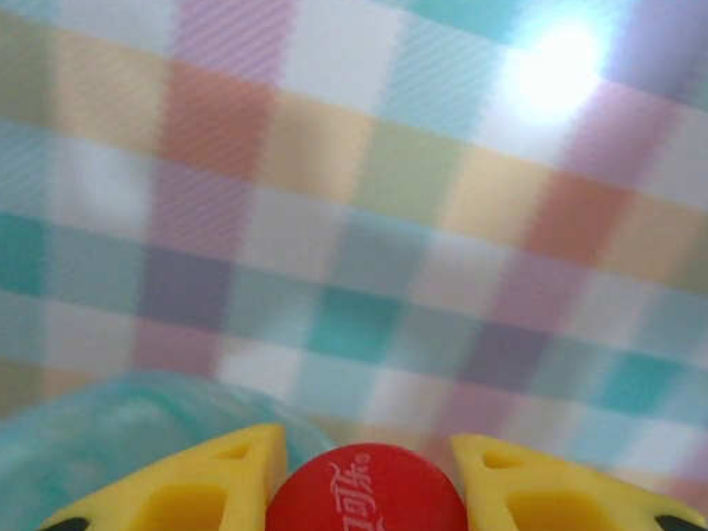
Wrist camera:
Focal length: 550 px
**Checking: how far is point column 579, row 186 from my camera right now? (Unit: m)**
approximately 0.510 metres

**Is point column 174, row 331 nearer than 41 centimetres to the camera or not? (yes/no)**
no

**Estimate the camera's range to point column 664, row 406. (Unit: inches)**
approximately 25.9 inches

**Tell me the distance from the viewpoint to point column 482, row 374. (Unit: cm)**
approximately 62.1 centimetres

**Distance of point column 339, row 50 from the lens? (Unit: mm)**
approximately 444 millimetres

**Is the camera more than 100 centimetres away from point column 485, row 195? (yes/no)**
no

